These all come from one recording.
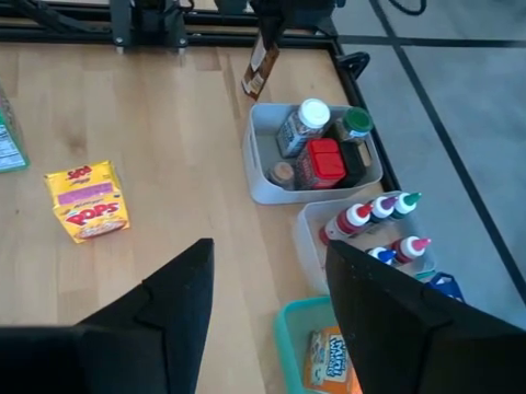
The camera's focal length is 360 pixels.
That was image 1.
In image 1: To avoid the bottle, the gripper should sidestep left.
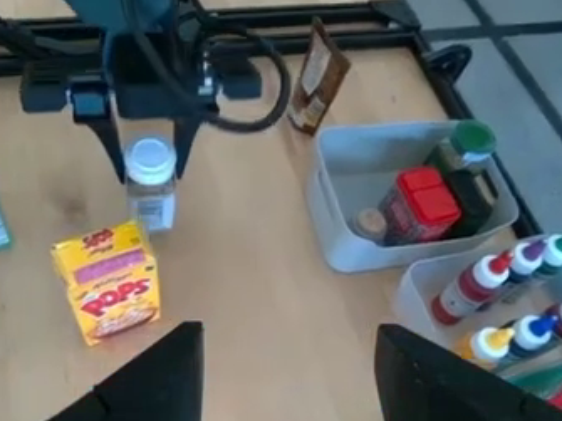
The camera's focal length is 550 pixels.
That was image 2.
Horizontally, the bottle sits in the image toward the left.
